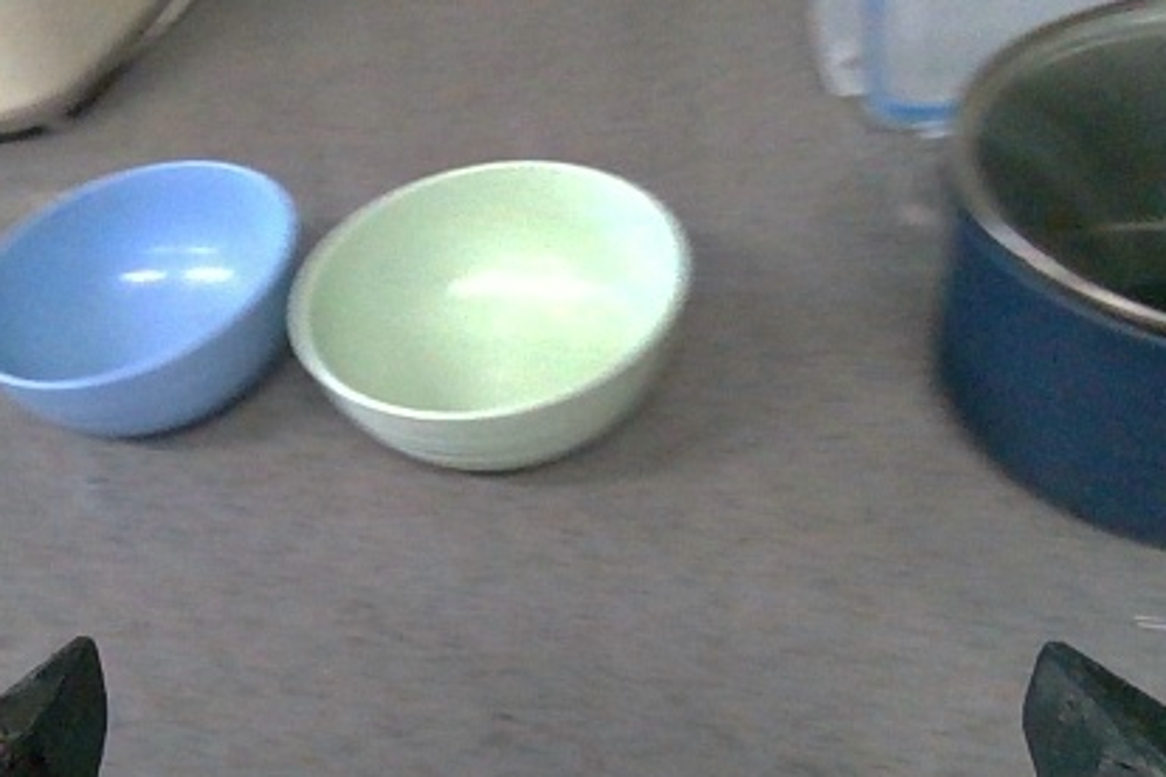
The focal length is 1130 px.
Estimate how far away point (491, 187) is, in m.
0.410
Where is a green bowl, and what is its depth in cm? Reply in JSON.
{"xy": [491, 308], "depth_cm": 42.3}
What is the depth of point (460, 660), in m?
0.349
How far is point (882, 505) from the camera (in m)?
0.339
